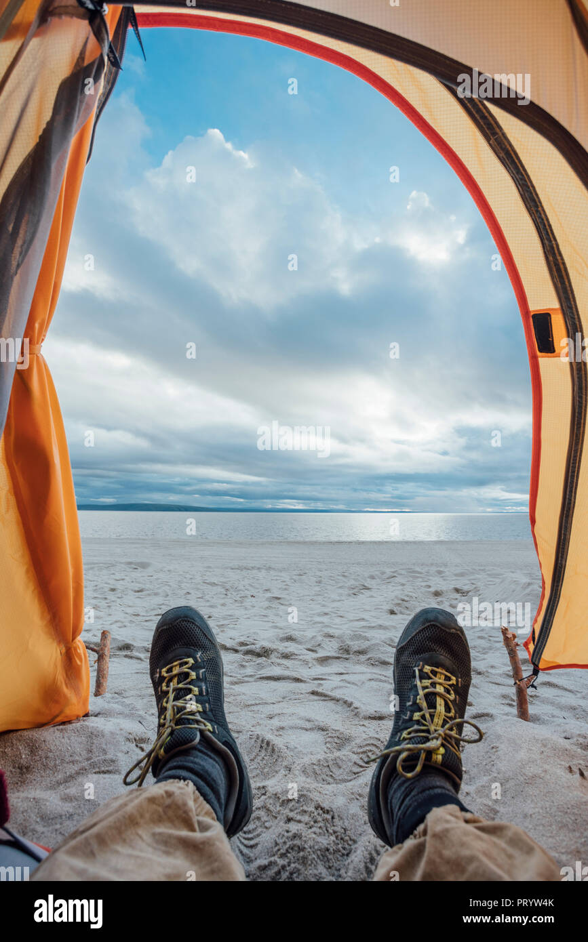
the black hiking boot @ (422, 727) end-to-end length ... 26.5 centimeters
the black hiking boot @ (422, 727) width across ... 9.9 centimeters
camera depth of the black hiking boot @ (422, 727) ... 55.2 centimeters
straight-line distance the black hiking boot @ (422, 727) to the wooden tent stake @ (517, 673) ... 23.2 centimeters
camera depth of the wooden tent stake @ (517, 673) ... 70.5 centimeters
